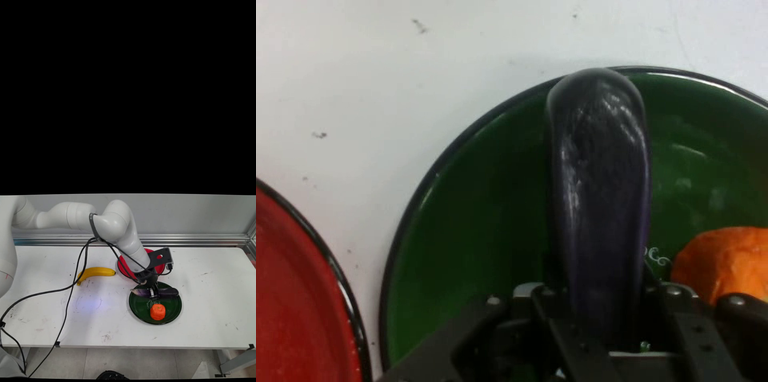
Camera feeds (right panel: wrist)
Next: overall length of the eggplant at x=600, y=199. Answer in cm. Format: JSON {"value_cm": 8.9}
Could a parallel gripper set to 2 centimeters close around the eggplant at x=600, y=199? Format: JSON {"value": false}
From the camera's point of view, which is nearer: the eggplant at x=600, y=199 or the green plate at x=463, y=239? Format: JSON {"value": "eggplant"}
